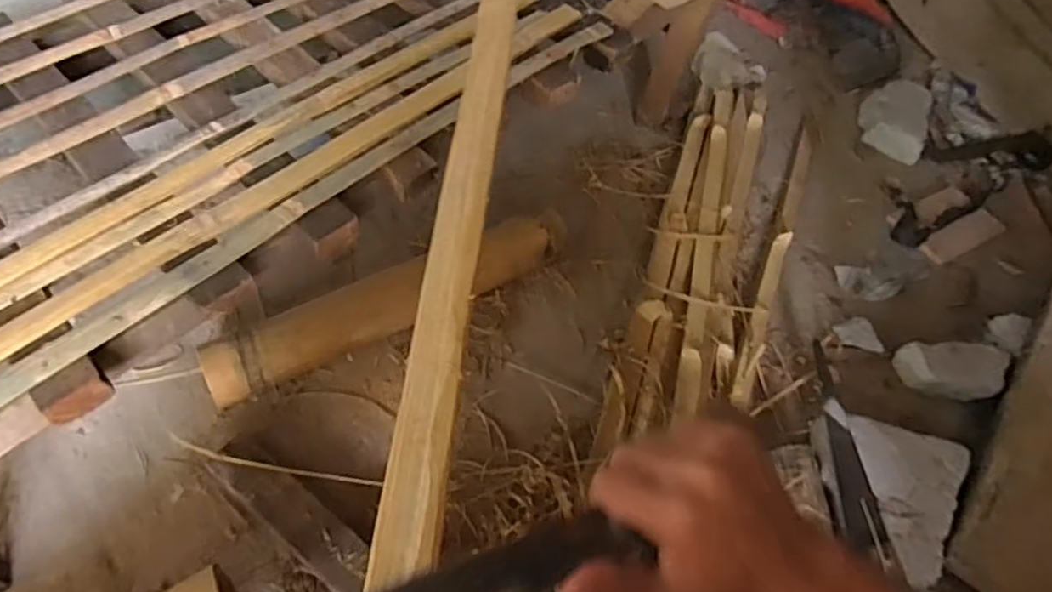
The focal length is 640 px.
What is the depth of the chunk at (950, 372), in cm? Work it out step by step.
Edges: (891, 363), (1008, 370)
True size ≈ 18.2 cm
Apparent size = √((1008 - 891)² + (370 - 363)²) = 117 px
Depth = focal length × true size / apparent size = 640 × 18.2 / 117 = 99.6 cm
